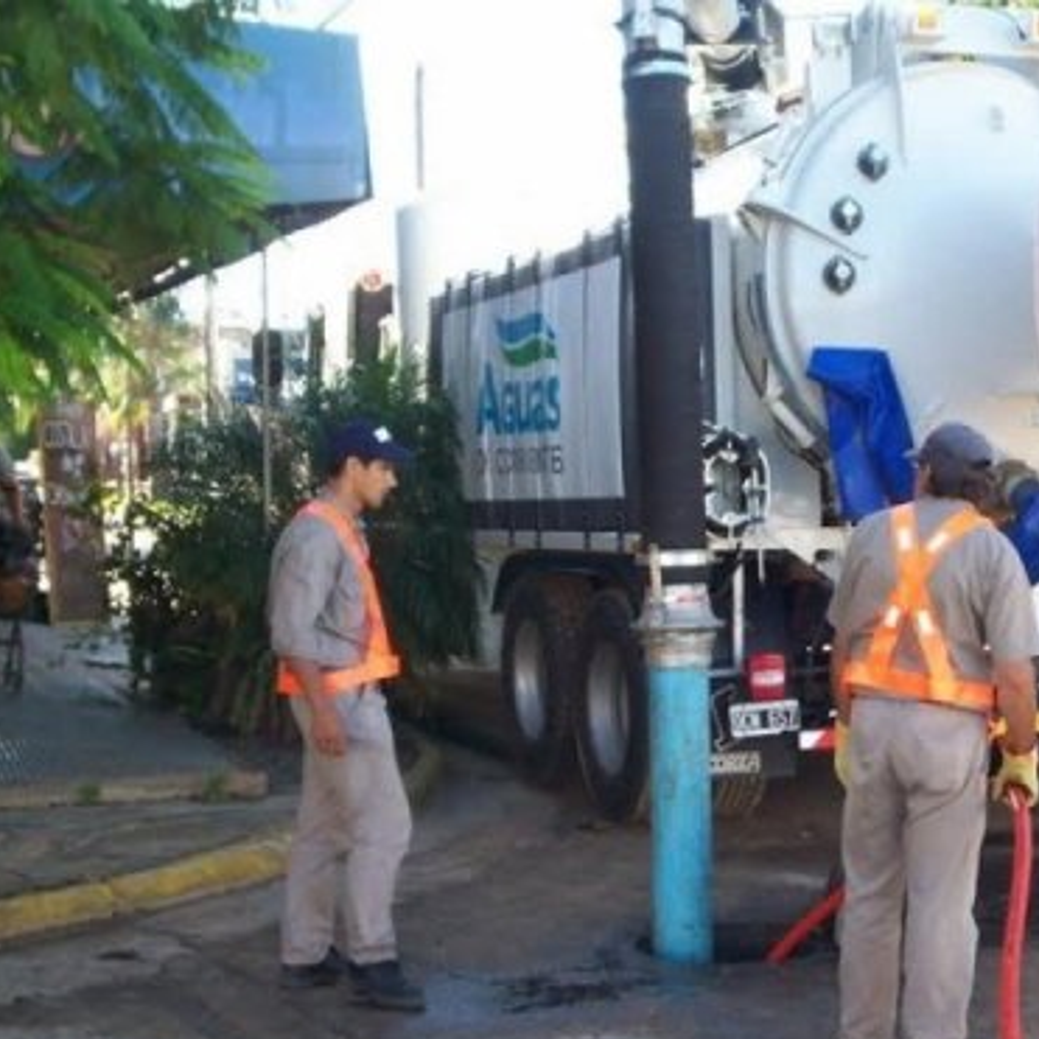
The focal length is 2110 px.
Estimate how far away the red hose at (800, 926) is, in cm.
695.9
